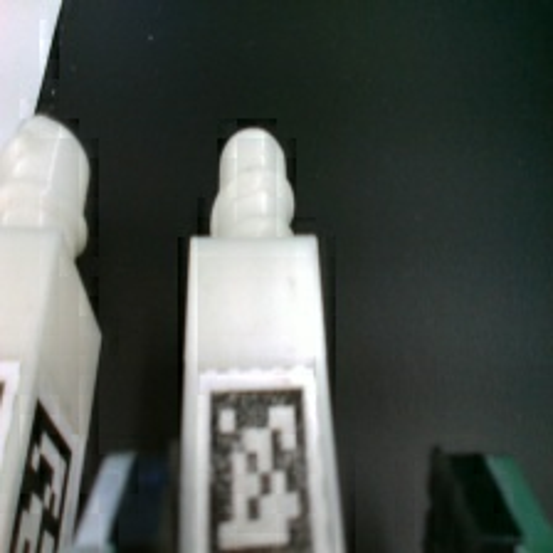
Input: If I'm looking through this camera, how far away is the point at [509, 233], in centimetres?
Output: ~13.9 centimetres
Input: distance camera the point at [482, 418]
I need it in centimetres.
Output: ~11.7 centimetres
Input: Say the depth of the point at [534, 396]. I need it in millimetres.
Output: ~120 millimetres
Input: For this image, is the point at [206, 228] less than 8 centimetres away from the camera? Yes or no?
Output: no
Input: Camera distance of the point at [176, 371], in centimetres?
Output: ~11.4 centimetres
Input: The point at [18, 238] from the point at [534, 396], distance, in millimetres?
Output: ~143 millimetres
